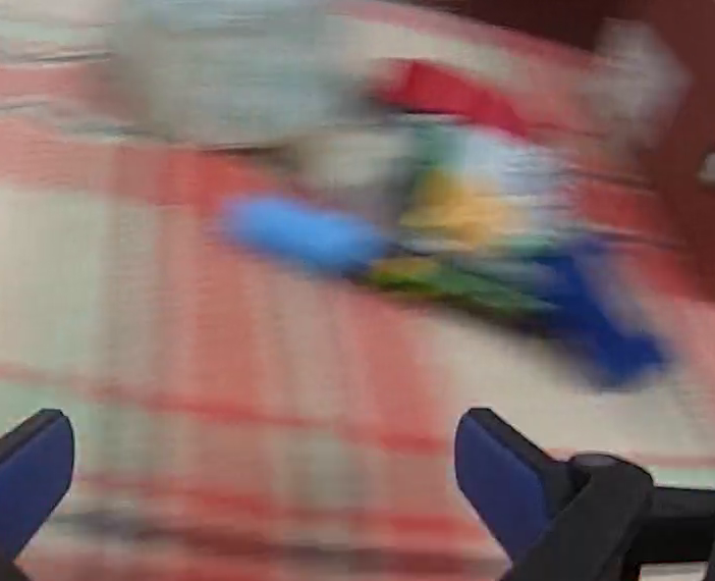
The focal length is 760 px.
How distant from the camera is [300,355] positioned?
0.219 m

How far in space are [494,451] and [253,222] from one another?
136 millimetres

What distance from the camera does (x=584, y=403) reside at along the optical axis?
0.244 meters

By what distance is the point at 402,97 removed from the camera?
0.296m

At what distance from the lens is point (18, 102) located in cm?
26.3

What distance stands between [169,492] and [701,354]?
0.220 m

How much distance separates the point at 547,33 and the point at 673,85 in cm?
18.3

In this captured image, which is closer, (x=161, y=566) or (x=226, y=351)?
(x=161, y=566)

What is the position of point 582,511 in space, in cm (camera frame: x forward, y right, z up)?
(8.8, 2.8, -2.7)

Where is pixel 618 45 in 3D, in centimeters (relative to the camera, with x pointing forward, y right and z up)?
(41.1, 15.6, 14.0)

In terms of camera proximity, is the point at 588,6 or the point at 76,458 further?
the point at 588,6

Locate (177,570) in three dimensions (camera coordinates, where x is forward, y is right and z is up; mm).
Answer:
(156, -38, -62)

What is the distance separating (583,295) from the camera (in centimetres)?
24.4

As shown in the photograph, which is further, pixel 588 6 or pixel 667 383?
pixel 588 6

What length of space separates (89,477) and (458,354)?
0.403ft

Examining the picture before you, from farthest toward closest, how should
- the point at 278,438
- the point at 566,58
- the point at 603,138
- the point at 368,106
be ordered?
1. the point at 566,58
2. the point at 603,138
3. the point at 368,106
4. the point at 278,438

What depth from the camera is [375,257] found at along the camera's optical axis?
24.4 centimetres

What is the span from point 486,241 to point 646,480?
173 millimetres

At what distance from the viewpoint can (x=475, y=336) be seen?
0.822 ft

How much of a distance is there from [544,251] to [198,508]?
0.151 m

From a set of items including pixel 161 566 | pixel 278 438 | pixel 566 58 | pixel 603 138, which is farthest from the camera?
pixel 566 58

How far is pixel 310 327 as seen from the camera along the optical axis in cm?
22.9

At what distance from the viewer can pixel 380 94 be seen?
0.304 meters
